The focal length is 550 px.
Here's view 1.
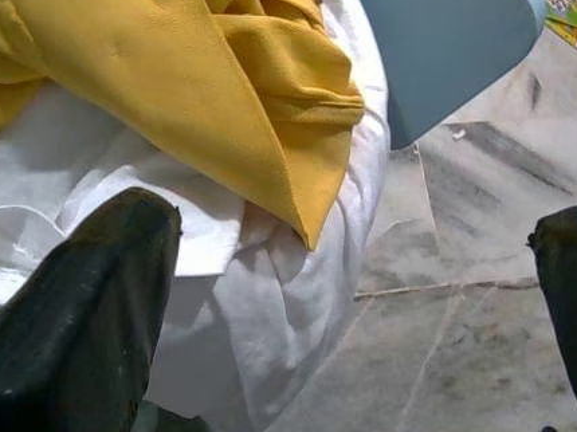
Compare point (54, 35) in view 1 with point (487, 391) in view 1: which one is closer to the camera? point (54, 35) in view 1
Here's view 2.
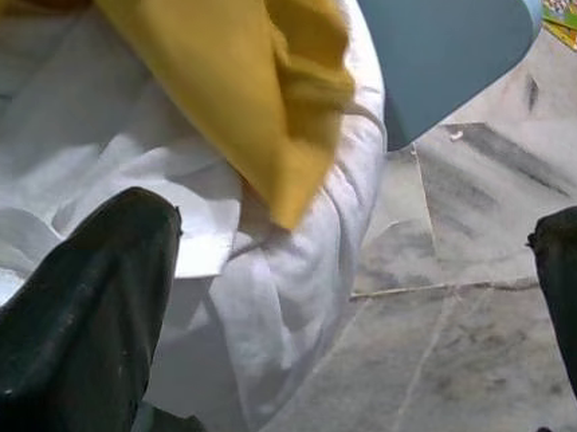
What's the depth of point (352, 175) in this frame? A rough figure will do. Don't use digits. thirty-one centimetres
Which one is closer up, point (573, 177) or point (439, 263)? point (439, 263)
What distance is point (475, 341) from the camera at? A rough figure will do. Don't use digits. ninety-seven centimetres
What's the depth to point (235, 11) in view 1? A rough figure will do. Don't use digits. twenty-five centimetres
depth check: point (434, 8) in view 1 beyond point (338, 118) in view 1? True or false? true
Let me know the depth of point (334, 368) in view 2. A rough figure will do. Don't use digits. eighty-six centimetres
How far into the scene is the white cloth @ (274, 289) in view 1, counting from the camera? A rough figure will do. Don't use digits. twenty-six centimetres
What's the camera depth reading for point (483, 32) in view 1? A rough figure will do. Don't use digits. thirty-three centimetres
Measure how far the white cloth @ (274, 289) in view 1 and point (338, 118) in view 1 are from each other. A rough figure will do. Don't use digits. nine centimetres
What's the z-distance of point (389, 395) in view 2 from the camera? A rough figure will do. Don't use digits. eighty-eight centimetres
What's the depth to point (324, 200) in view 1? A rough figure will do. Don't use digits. twenty-seven centimetres
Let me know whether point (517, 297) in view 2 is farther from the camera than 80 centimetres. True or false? true
